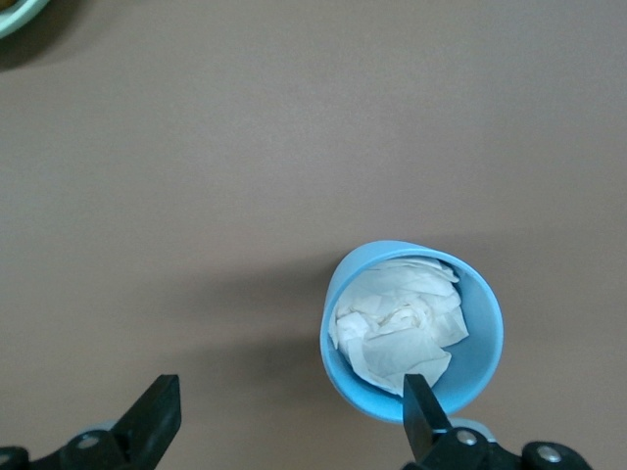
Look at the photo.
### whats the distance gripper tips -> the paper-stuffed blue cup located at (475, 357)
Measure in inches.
My estimate: 3 in.

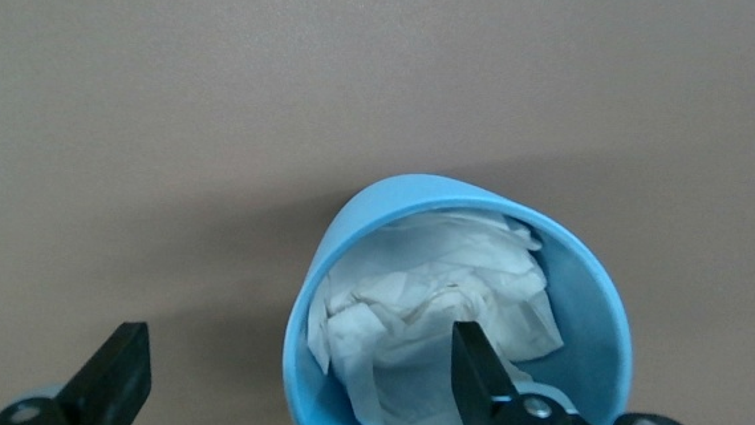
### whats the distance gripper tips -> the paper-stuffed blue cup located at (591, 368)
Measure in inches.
My estimate: 3 in.

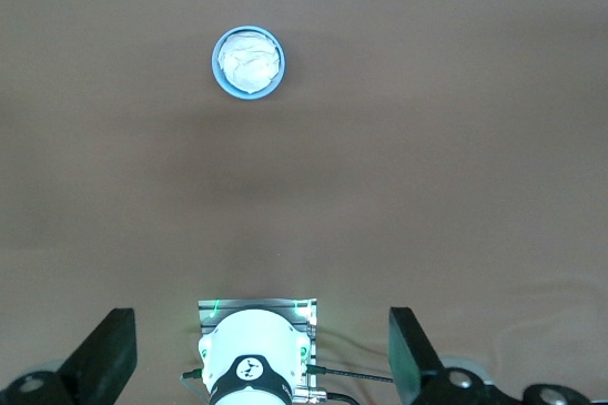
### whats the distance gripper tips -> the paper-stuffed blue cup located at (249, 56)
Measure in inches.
My estimate: 15 in.

